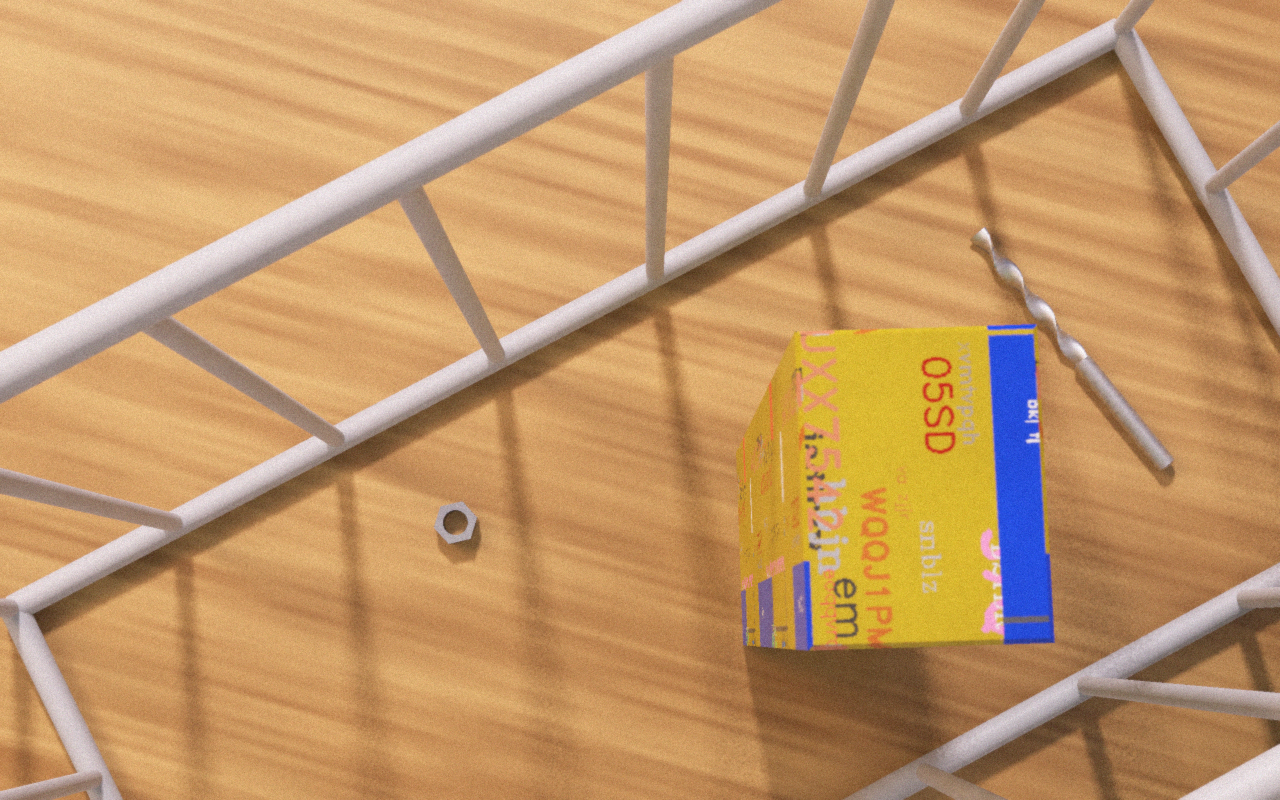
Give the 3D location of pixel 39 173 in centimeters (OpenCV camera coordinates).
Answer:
(-15.5, -5.9, 50.3)

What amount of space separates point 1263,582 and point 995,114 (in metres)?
0.136

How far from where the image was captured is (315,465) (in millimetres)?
489

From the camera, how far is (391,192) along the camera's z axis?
0.296m

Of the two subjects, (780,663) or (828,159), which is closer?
(828,159)

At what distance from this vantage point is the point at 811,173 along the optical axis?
0.473m

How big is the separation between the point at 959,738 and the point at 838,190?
141mm

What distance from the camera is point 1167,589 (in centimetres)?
48.9

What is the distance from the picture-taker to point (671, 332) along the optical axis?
1.633 ft

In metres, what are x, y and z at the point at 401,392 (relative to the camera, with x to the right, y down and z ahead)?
(-0.060, -0.002, 0.489)

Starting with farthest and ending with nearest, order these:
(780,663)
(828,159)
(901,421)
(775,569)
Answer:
(780,663) > (828,159) > (775,569) > (901,421)

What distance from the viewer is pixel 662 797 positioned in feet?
1.586

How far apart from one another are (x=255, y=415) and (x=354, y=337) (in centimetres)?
3.2

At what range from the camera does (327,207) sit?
29.4 centimetres

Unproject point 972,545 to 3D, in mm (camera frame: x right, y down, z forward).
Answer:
(50, 22, 293)

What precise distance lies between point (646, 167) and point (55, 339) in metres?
0.130

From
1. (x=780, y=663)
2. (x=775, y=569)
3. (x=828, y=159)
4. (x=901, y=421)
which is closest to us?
(x=901, y=421)

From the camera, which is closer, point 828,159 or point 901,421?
point 901,421

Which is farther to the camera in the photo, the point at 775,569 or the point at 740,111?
the point at 740,111

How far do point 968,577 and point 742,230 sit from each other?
0.213 meters

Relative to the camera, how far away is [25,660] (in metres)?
0.481

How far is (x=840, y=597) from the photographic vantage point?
29.2cm

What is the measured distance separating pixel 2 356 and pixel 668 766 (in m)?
0.239
